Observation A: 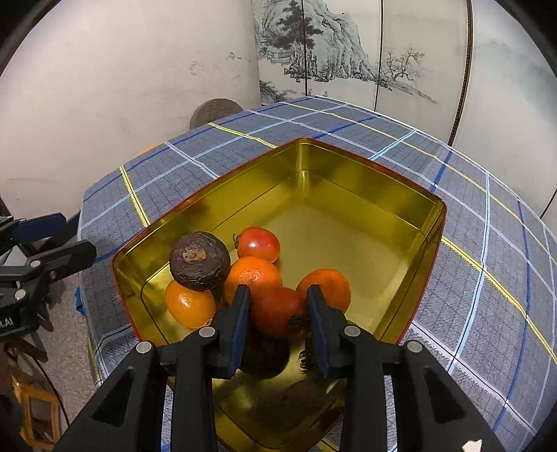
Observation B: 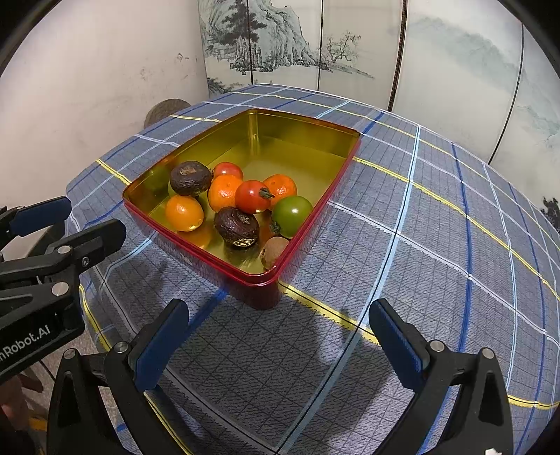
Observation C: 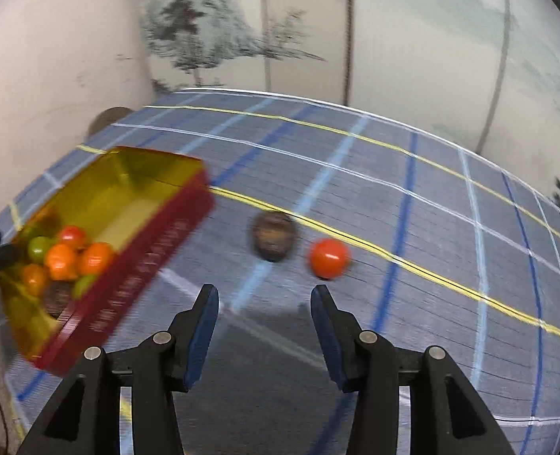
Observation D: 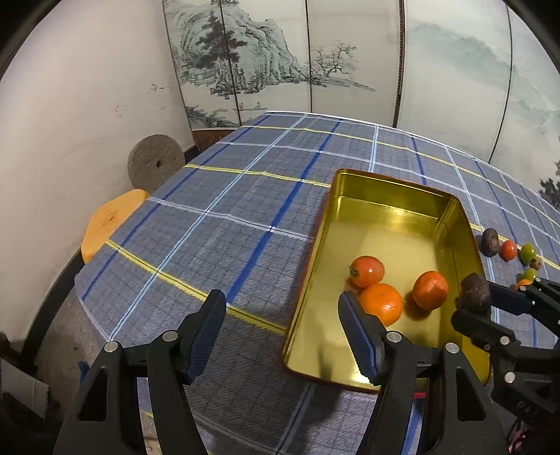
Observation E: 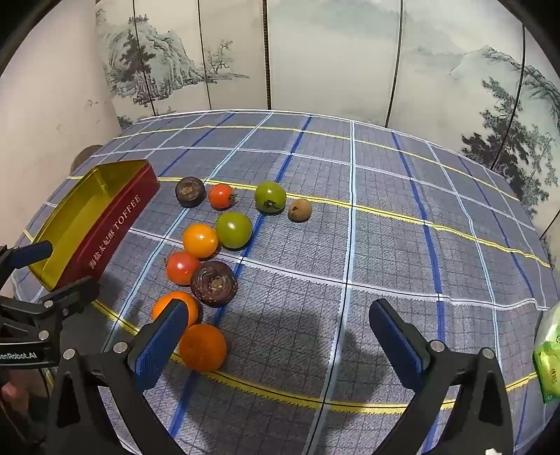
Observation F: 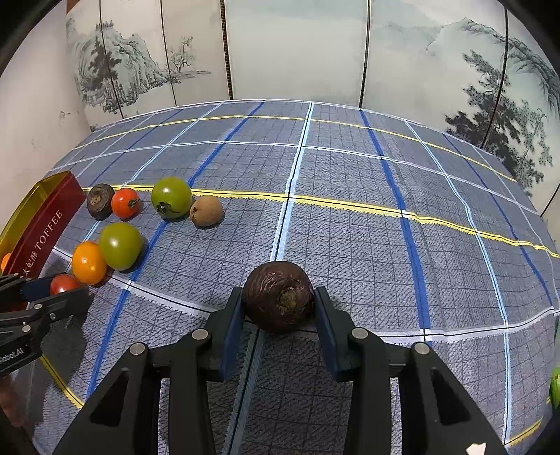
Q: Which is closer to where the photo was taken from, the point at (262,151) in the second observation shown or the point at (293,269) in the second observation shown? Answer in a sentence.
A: Between the point at (293,269) in the second observation shown and the point at (262,151) in the second observation shown, the nearer to the camera turns out to be the point at (293,269) in the second observation shown.
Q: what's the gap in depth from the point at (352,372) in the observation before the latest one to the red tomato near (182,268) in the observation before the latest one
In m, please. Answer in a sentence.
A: Measured from the camera, the red tomato near (182,268) in the observation before the latest one sits behind the point at (352,372) in the observation before the latest one by 0.038 m.
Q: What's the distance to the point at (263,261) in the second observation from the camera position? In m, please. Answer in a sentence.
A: The picture puts the point at (263,261) in the second observation at a depth of 0.163 m.
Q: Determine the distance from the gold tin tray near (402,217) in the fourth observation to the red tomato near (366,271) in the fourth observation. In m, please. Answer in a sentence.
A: Taking depth into account, the gold tin tray near (402,217) in the fourth observation and the red tomato near (366,271) in the fourth observation are 0.131 m apart.
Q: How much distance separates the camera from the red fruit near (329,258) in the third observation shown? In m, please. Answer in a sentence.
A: The camera depth at the red fruit near (329,258) in the third observation shown is 0.174 m.
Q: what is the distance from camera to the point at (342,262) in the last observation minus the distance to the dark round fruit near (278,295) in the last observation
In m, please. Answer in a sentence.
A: The depth offset of the point at (342,262) in the last observation relative to the dark round fruit near (278,295) in the last observation is 0.040 m.
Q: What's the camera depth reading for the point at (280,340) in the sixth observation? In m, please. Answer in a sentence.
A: The point at (280,340) in the sixth observation is at a depth of 0.111 m.
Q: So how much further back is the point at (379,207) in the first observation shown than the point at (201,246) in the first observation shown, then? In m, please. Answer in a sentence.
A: The depth offset of the point at (379,207) in the first observation shown relative to the point at (201,246) in the first observation shown is 0.085 m.
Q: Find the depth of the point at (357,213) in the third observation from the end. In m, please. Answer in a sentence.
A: The camera's distance to the point at (357,213) in the third observation from the end comes out to 0.267 m.
